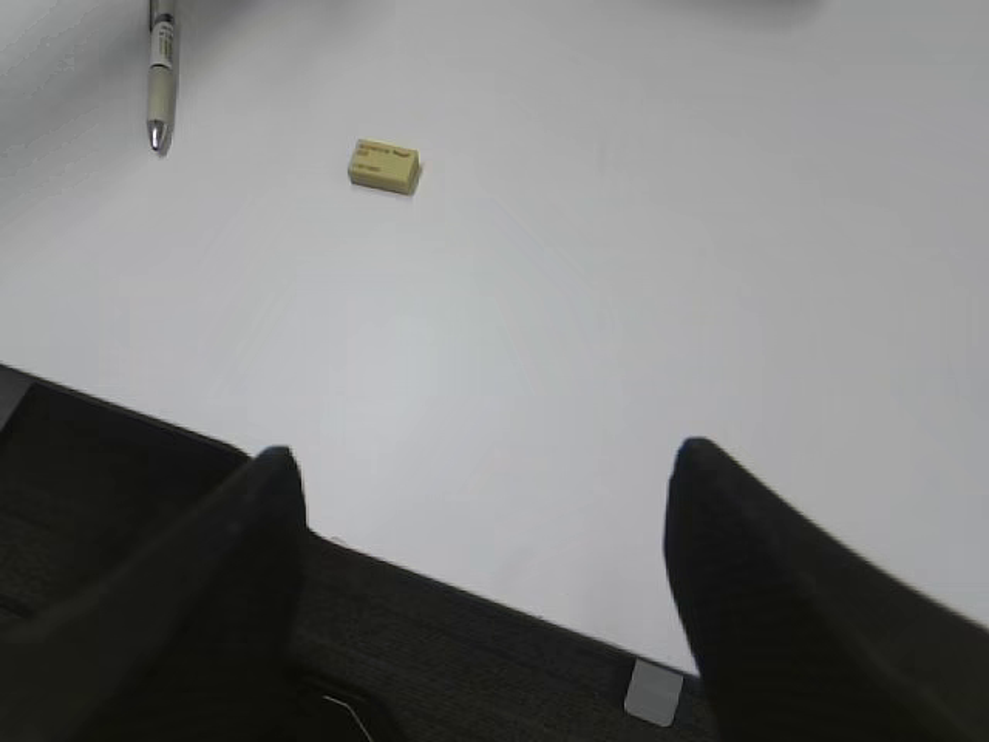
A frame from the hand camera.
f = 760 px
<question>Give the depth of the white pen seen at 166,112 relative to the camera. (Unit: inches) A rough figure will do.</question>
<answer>approx. 16 in</answer>
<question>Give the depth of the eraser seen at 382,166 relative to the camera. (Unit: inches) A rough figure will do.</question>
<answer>approx. 15 in</answer>
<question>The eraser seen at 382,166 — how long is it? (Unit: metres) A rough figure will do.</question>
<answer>approx. 0.03 m</answer>
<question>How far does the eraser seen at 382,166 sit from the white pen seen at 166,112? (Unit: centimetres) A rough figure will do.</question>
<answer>approx. 12 cm</answer>
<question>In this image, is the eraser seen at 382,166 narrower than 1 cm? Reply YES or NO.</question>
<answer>NO</answer>
